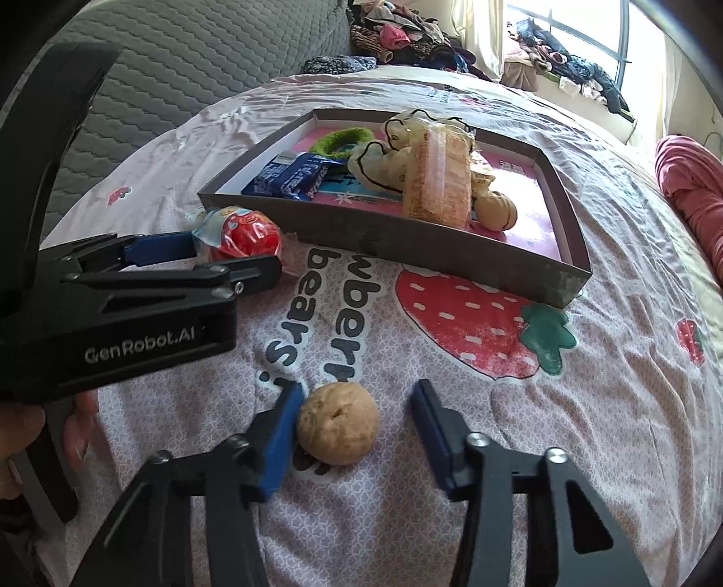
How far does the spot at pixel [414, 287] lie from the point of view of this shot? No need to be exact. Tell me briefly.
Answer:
Estimated at 164 millimetres.
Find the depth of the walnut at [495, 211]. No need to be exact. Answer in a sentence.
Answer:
Its depth is about 169 millimetres.
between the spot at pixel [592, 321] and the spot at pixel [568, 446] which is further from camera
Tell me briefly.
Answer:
The spot at pixel [592, 321].
